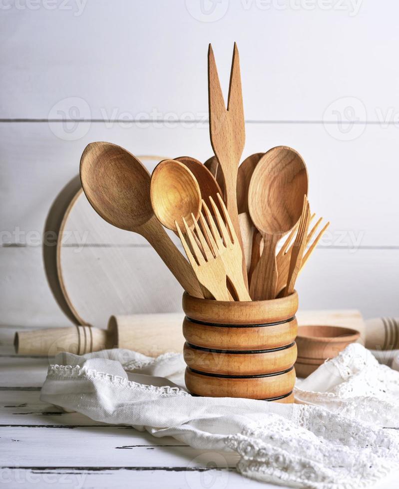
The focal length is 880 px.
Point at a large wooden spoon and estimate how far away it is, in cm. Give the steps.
Pixel: (130, 203)
Edges: (88, 145), (200, 296)
Span in pixels = √((200 − 88)² + (296 − 145)²) = 188 px
Physical span ≈ 16.1 cm
Distance from the camera = focal length × physical span ÷ span in pixels = 880 × 16.1 ÷ 188 = 75.4 cm
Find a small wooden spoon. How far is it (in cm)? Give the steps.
Pixel: (275, 210)
Edges: (260, 299), (284, 146)
Span in pixels = √((284 − 260)² + (299 − 146)²) = 155 px
Physical span ≈ 13.6 cm
Distance from the camera = focal length × physical span ÷ span in pixels = 880 × 13.6 ÷ 155 = 77.2 cm
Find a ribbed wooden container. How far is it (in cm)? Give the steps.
Pixel: (240, 348)
Edges: (185, 338), (295, 357)
Span in pixels = √((295 − 185)² + (357 − 338)²) = 112 px
Physical span ≈ 9.3 cm
Distance from the camera = focal length × physical span ÷ span in pixels = 880 × 9.3 ÷ 112 = 73.1 cm
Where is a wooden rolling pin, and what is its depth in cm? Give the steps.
Pixel: (114, 336)
Edges: (14, 344), (182, 330)
Span in pixels = √((182 − 14)² + (344 − 330)²) = 169 px
Physical span ≈ 17.6 cm
Distance from the camera = focal length × physical span ÷ span in pixels = 880 × 17.6 ÷ 169 = 91.6 cm
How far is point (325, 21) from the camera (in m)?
1.024
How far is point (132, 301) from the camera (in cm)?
101.2
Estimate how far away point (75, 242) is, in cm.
101.7
